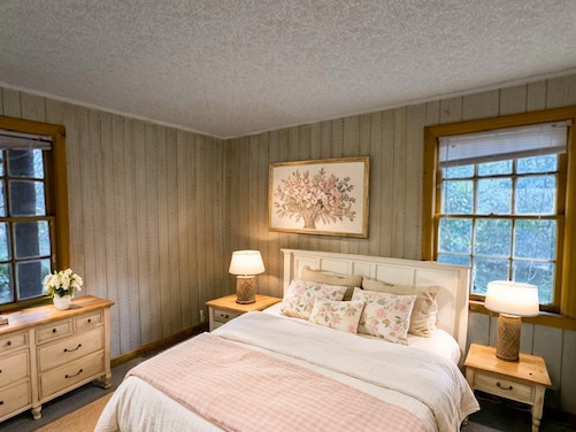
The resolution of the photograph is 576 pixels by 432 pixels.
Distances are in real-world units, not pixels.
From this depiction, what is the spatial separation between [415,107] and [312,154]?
107 cm

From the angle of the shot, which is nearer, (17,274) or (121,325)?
(17,274)

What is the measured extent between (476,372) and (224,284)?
2.86 m

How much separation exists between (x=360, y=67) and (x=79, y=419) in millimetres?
3173

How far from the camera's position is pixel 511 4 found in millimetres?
1528

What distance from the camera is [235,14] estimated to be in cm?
152

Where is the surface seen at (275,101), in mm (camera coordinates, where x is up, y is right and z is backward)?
(989, -119, -2800)

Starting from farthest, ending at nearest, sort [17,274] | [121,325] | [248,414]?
[121,325], [17,274], [248,414]

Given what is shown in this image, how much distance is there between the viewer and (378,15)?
62.0 inches

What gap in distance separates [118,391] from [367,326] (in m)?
1.77

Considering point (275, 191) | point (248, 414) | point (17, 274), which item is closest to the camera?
point (248, 414)

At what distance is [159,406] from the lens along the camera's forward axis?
1.63 m

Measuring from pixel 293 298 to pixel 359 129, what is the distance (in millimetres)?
1733

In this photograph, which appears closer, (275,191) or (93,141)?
(93,141)

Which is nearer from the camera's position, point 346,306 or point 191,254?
point 346,306

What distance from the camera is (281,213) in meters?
3.63

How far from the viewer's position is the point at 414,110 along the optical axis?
290cm

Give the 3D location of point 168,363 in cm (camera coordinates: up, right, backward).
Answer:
(-91, -74, -191)

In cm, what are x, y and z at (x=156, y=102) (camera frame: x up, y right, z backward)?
(99, -115, -276)

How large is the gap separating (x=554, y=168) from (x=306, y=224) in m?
2.05

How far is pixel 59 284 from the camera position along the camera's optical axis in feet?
7.77

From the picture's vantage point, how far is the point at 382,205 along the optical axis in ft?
10.1

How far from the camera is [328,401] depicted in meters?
1.58
